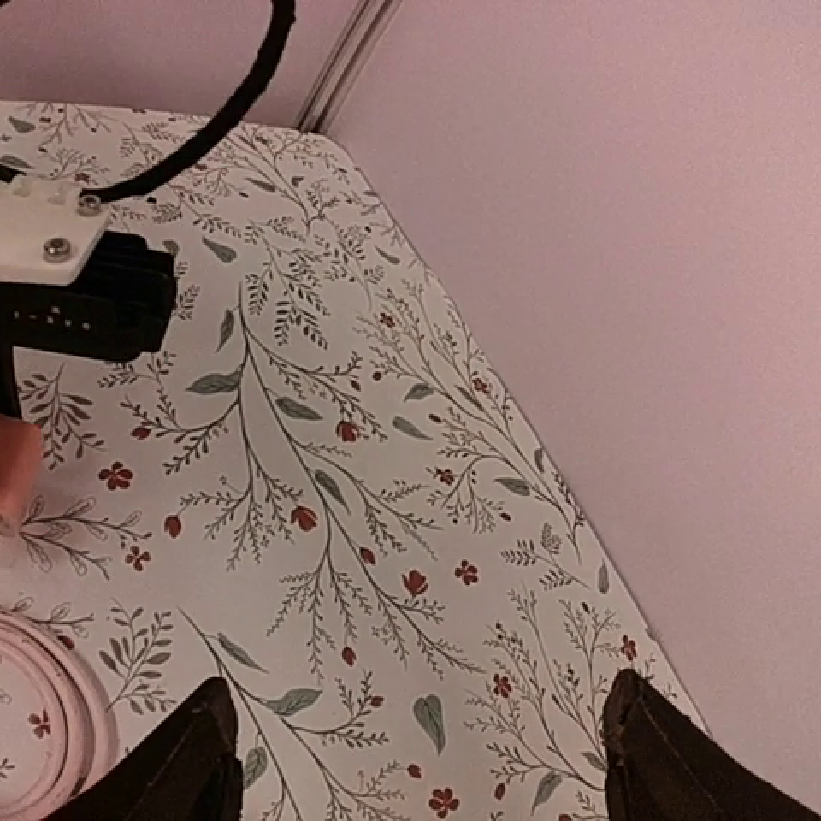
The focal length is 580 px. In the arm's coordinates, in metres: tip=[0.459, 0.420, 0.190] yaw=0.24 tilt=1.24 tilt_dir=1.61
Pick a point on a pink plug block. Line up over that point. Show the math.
Pink plug block: pixel (2, 445)
Spot straight below the gripper: (212, 779)
Gap right in the image ≈ -0.120 m
Gap up in the image ≈ 0.096 m
Image right, in the arm's axes = (cos(yaw), sin(yaw)) = (cos(0.24), sin(0.24)) = (0.971, 0.238)
Image up, in the arm's axes = (-sin(yaw), cos(yaw)) = (-0.238, 0.971)
Move = gap right · image right + gap up · image up = -0.120 · (0.971, 0.238) + 0.096 · (-0.238, 0.971) = (-0.139, 0.065) m
New position = tip + move = (0.459, 0.420) + (-0.139, 0.065) = (0.320, 0.485) m
Length of the move = √((-0.139)² + 0.065²) = 0.153 m
Lined up to begin with (within 0.02 m)? 0.153 ≥ 0.02, so no
